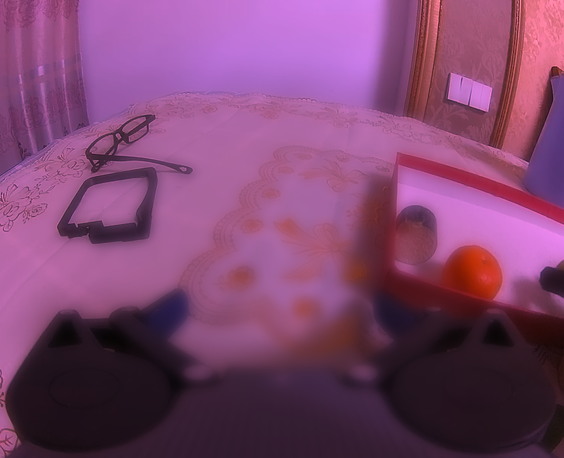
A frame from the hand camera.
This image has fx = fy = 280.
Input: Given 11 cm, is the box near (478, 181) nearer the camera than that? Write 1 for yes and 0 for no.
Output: 0
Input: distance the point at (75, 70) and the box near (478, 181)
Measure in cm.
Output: Going straight from the point at (75, 70) to the box near (478, 181) covers 131.5 cm.
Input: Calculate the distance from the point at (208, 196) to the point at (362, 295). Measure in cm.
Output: The straight-line distance between the point at (208, 196) and the point at (362, 295) is 16.0 cm.
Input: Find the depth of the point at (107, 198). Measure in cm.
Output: The camera is separated from the point at (107, 198) by 24.1 cm.
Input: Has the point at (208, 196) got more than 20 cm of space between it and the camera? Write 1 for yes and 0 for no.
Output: 1
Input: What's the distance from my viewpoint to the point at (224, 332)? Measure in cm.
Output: The point at (224, 332) appears at a camera distance of 14.3 cm.
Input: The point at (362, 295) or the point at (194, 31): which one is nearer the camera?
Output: Of the point at (362, 295) and the point at (194, 31), the shallower in depth is the point at (362, 295).
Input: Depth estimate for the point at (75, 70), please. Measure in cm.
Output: In camera coordinates, the point at (75, 70) has a depth of 77.2 cm.
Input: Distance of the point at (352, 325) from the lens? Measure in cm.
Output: The camera's distance to the point at (352, 325) comes out to 15.0 cm.
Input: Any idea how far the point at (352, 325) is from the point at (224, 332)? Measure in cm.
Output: The direct distance between the point at (352, 325) and the point at (224, 332) works out to 7.2 cm.
